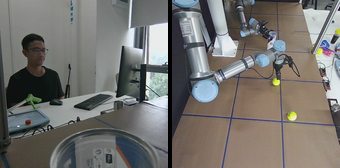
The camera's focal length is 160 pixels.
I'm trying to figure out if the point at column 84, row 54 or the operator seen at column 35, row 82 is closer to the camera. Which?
The operator seen at column 35, row 82.
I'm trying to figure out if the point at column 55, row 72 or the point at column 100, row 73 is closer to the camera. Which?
The point at column 55, row 72.
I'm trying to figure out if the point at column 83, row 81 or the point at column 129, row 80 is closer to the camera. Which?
The point at column 129, row 80.
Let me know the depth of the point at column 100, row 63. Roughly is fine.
8 ft.
